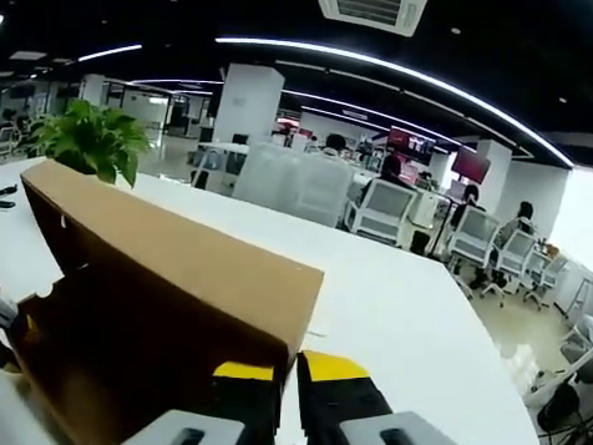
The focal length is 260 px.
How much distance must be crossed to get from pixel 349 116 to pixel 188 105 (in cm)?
339.2

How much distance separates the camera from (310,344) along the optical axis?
0.388 metres

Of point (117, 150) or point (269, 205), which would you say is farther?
point (269, 205)

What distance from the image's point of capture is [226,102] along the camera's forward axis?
4.987 metres

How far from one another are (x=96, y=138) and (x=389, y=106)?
17.651 ft

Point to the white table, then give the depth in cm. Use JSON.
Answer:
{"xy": [398, 303], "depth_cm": 57.6}

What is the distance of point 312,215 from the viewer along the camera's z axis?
1.071 m

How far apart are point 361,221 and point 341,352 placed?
79.53 inches

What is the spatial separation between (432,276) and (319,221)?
1.625ft

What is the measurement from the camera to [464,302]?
653mm

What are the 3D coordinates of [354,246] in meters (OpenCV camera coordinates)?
(0.193, 0.078, 0.857)

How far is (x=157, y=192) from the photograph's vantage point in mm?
881

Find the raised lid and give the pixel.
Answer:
[161,291]

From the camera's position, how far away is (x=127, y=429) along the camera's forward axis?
167 millimetres

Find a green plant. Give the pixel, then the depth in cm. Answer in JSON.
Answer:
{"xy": [91, 141], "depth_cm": 48.2}

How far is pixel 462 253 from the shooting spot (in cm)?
239.8

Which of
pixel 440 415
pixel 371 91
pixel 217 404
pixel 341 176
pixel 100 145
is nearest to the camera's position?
pixel 217 404

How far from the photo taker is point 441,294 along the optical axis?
0.671 metres

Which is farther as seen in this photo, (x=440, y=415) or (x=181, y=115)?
(x=181, y=115)

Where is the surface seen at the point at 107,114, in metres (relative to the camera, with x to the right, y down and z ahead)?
(-0.492, -0.297, 0.519)
